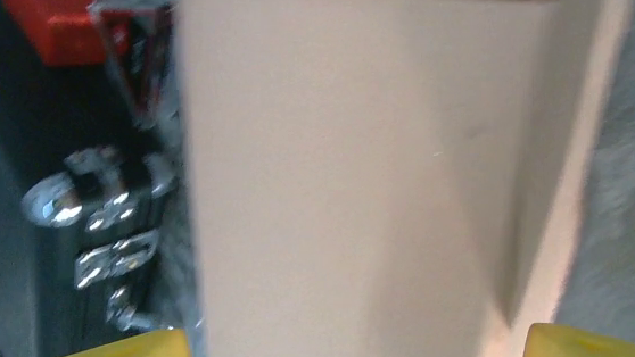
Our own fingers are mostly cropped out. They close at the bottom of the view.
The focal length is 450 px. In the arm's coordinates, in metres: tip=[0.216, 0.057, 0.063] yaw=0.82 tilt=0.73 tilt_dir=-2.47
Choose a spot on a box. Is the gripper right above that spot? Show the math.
Box: at (393, 109)
Spot straight below the gripper: (398, 317)
Error right in the picture ≈ -0.003 m
Error up in the picture ≈ 0.048 m
Picture right, in the arm's axes = (cos(yaw), sin(yaw)) = (cos(0.82), sin(0.82)) = (0.682, 0.731)
Picture up, in the arm's axes = (-sin(yaw), cos(yaw)) = (-0.731, 0.682)
Move = error right * picture right + error up * picture up = -0.003 * (0.682, 0.731) + 0.048 * (-0.731, 0.682) = (-0.037, 0.031) m
Target = tip + move = (0.216, 0.057) + (-0.037, 0.031) = (0.179, 0.088) m
Distance to move = sqrt((-0.037)^2 + 0.031^2) = 0.048 m
Lined up (within 0.02 m)? 0.048 >= 0.02, so no
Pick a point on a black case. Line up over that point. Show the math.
Black case: at (64, 138)
Spot straight below the gripper: (398, 317)
Error right in the picture ≈ -0.181 m
Error up in the picture ≈ 0.018 m
Picture right, in the arm's axes = (cos(yaw), sin(yaw)) = (cos(0.82), sin(0.82)) = (0.682, 0.731)
Picture up, in the arm's axes = (-sin(yaw), cos(yaw)) = (-0.731, 0.682)
Move = error right * picture right + error up * picture up = -0.181 * (0.682, 0.731) + 0.018 * (-0.731, 0.682) = (-0.137, -0.120) m
Target = tip + move = (0.216, 0.057) + (-0.137, -0.120) = (0.079, -0.063) m
Distance to move = sqrt((-0.137)^2 + (-0.120)^2) = 0.182 m
Lined up before the move (within 0.02 m)? 0.182 >= 0.02, so no
